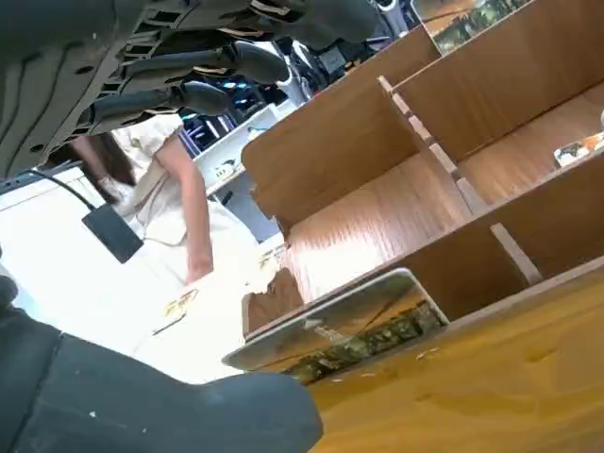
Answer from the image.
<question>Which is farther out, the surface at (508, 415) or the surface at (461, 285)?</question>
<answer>The surface at (461, 285)</answer>
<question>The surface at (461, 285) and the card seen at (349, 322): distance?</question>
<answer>54 mm</answer>
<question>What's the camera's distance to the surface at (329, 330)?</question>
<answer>105 mm</answer>
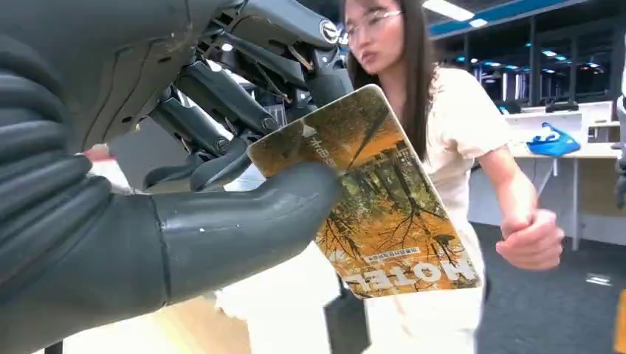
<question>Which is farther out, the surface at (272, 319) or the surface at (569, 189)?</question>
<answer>The surface at (569, 189)</answer>
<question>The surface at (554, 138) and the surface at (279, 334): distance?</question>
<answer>2204 mm</answer>
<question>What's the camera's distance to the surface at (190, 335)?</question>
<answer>531 mm</answer>
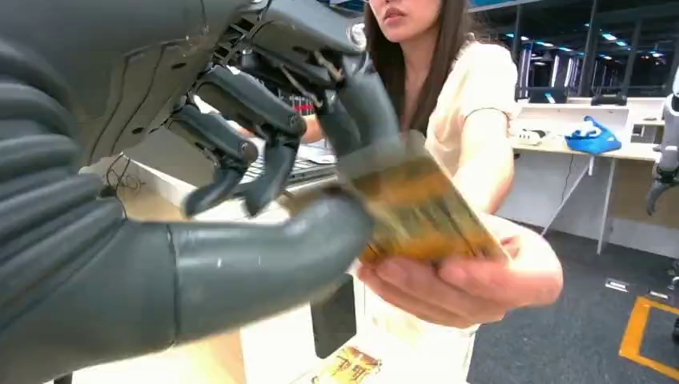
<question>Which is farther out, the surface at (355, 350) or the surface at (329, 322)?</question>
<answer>The surface at (355, 350)</answer>
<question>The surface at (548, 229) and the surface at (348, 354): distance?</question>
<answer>2432 mm</answer>
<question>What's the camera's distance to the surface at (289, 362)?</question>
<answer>416 mm</answer>
